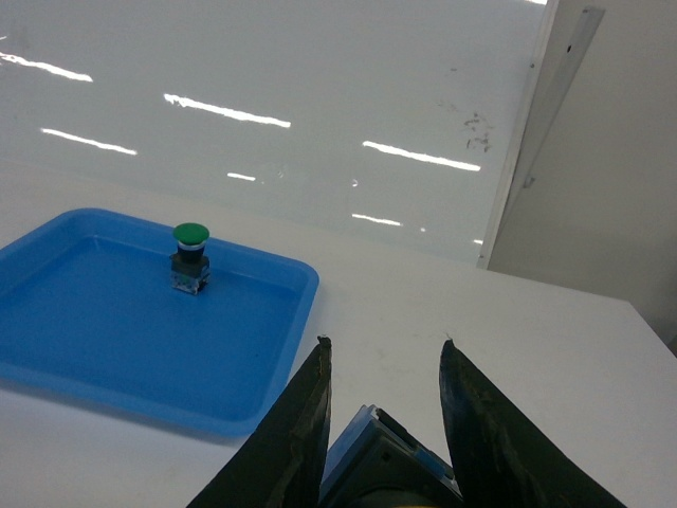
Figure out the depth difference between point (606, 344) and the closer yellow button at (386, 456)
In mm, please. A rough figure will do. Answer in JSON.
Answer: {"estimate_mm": 522}
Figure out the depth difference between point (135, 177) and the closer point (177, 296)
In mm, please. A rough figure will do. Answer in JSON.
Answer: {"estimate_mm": 213}
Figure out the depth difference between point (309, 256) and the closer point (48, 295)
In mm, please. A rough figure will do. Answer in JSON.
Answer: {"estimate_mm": 177}
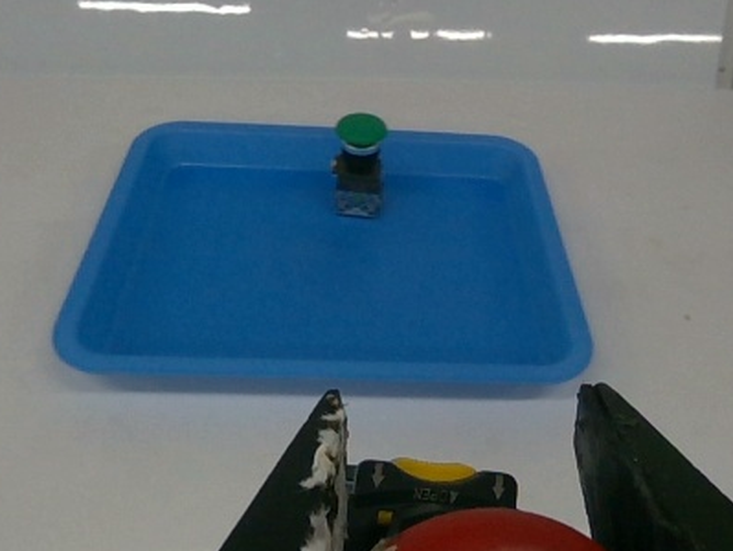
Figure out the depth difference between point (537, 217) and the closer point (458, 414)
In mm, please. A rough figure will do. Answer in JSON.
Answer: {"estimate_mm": 94}
